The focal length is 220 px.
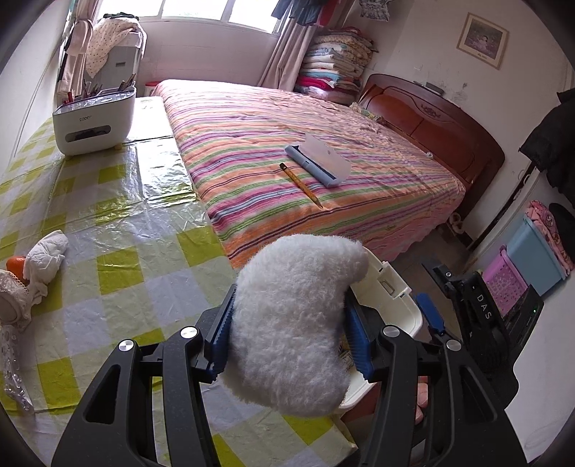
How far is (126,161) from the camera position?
13.34 inches

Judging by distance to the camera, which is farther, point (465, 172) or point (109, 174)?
point (465, 172)

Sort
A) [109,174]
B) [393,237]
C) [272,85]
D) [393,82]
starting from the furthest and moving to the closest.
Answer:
[272,85]
[393,82]
[393,237]
[109,174]

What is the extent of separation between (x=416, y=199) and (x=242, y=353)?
0.792m

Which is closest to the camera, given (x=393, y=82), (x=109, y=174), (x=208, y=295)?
(x=208, y=295)

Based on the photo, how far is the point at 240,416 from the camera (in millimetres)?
139

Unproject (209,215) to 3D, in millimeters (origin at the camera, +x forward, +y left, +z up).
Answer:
(337, 124, 29)

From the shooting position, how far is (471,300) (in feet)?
0.409

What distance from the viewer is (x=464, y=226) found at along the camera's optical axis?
1.602 meters

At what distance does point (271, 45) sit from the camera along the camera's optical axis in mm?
2031

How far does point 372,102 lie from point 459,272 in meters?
1.920

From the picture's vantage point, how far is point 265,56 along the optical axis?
212.3 centimetres

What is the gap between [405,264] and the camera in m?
1.157

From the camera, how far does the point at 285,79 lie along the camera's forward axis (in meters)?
2.264

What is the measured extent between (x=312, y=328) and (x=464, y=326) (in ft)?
0.544

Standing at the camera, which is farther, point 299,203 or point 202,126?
point 202,126

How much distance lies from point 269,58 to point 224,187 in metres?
2.788

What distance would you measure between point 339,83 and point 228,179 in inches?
94.68

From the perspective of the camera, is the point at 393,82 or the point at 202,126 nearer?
the point at 202,126

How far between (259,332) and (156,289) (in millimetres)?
175

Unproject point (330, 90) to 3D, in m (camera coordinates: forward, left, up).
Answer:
(2.074, -0.481, 1.597)

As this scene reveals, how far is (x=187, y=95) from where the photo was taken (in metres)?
0.772

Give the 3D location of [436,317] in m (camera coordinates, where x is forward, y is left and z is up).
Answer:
(0.213, -0.182, -0.102)
